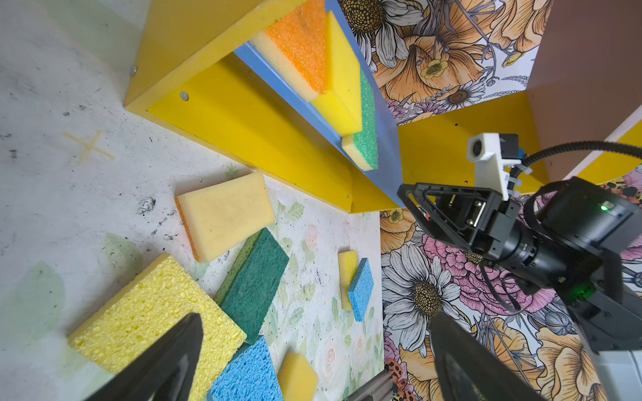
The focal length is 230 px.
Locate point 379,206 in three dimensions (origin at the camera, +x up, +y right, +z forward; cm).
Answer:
(-1.3, 14.6, 59.0)

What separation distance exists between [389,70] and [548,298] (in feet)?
2.38

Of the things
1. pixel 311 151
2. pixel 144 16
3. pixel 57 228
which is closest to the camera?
pixel 57 228

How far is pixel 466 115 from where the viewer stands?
525mm

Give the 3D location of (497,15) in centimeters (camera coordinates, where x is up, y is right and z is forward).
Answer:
(37.9, 38.6, 50.7)

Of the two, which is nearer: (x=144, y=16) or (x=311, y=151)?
(x=144, y=16)

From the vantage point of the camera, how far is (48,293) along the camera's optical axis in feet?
0.53

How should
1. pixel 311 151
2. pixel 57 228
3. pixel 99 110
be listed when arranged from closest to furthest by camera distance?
pixel 57 228 < pixel 99 110 < pixel 311 151

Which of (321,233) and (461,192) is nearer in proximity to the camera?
(461,192)

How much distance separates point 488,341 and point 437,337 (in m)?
0.81

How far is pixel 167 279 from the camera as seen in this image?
200mm

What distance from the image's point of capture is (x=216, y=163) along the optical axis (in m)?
0.29

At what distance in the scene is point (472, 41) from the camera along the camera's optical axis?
1.836ft

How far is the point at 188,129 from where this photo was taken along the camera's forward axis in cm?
24.8

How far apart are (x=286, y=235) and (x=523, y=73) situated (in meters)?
0.75

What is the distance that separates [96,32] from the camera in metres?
0.20

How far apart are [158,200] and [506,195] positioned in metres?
0.37

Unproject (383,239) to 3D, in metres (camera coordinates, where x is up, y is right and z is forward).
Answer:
(-0.141, 0.242, 0.927)

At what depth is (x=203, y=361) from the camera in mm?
227

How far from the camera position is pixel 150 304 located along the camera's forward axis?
0.19 meters

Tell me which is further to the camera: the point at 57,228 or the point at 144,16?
the point at 144,16

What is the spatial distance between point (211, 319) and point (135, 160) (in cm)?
15.7

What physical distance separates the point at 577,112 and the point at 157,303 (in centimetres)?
51.5
